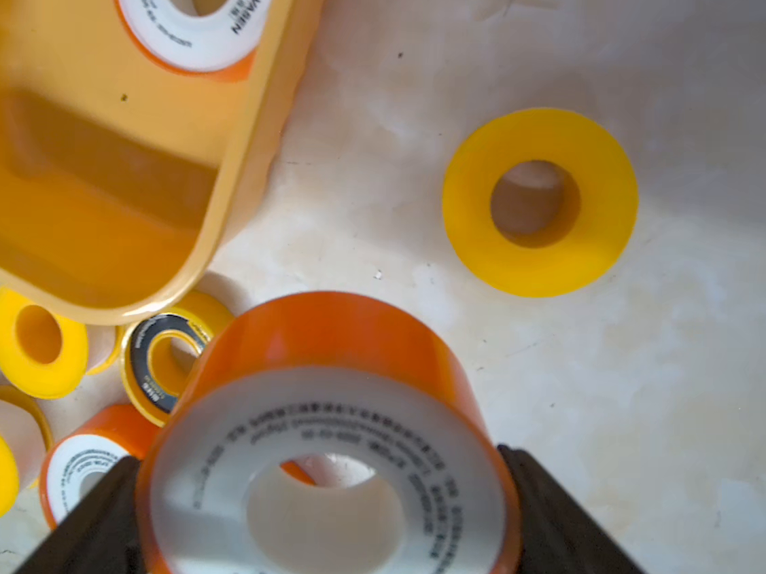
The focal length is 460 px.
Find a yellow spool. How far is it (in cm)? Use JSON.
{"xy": [546, 263], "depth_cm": 15.1}
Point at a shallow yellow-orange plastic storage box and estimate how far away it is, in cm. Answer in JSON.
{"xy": [79, 167], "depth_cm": 21.9}
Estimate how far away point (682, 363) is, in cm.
16.7
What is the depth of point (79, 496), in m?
0.222
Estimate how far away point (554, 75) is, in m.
0.164
